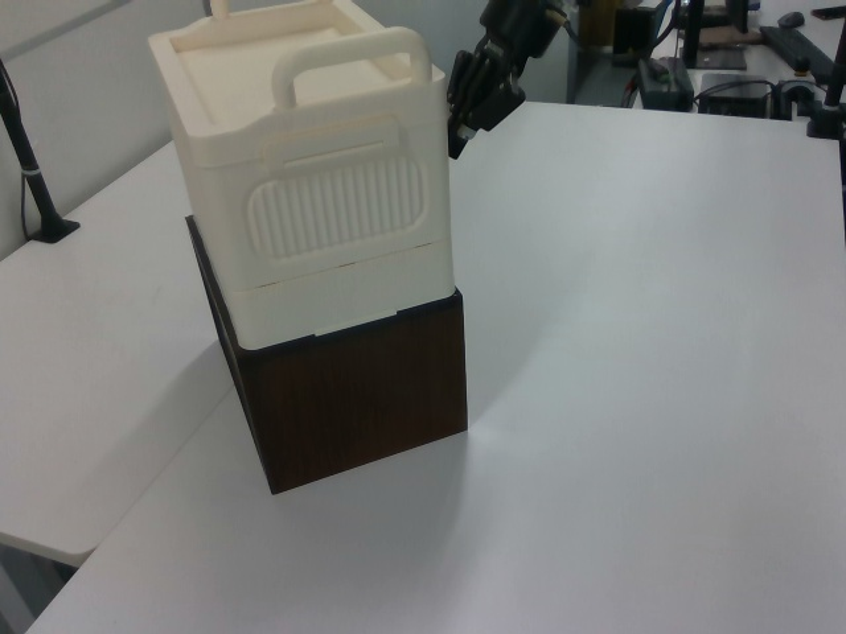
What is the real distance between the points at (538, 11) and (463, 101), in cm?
12.0
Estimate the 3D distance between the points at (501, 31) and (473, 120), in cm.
8.9
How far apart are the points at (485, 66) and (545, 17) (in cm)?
7.2
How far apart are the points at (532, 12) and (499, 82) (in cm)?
7.2
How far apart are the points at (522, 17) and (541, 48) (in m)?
0.038
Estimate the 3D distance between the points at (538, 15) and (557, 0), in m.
0.025
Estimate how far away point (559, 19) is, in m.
0.788
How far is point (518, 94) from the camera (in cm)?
78.2
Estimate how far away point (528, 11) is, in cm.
77.3
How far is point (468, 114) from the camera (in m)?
0.824
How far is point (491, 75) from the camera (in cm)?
80.5
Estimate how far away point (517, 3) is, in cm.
77.2
